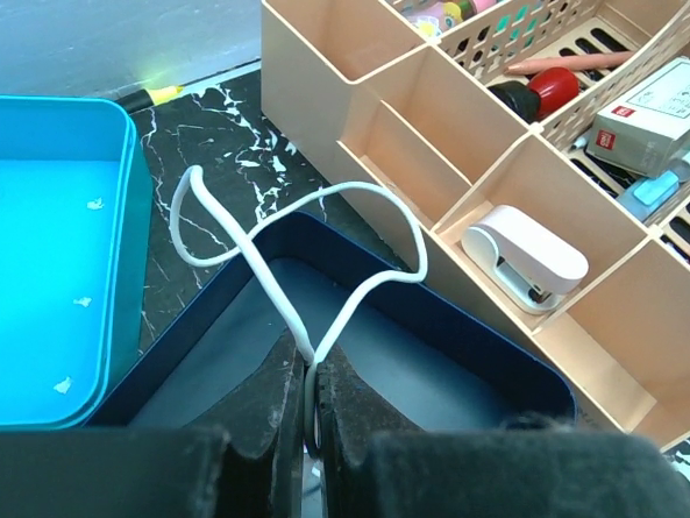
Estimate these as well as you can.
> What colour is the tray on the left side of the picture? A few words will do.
Bright sky blue
> 0.6 inches: is the white stapler located at x=524, y=249 wider than that? (yes/no)
Yes
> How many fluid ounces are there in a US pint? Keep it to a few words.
16 fluid ounces
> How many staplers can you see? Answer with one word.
One
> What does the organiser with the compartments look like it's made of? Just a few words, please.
Peach-coloured plastic
> Say the depth of the peach plastic slotted desk organiser located at x=648, y=350. Roughly is fine.
11 inches
